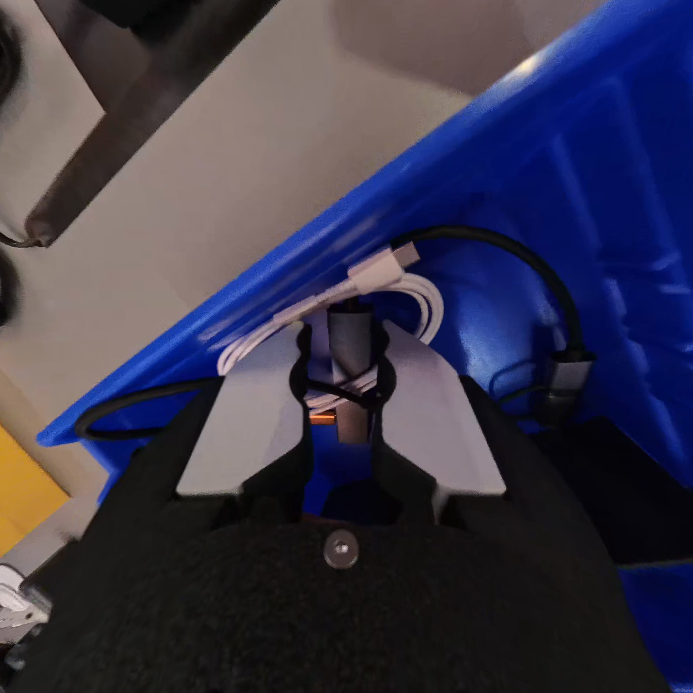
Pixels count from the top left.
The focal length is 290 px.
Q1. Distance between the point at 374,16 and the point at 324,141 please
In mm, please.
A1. 49 millimetres

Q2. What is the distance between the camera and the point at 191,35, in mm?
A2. 142 millimetres

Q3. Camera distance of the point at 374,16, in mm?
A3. 123 millimetres

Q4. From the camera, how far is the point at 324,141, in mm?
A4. 145 millimetres

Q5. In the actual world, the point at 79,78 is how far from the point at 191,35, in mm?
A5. 75 millimetres

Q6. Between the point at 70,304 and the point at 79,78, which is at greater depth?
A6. the point at 70,304

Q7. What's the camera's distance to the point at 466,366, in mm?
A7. 167 millimetres

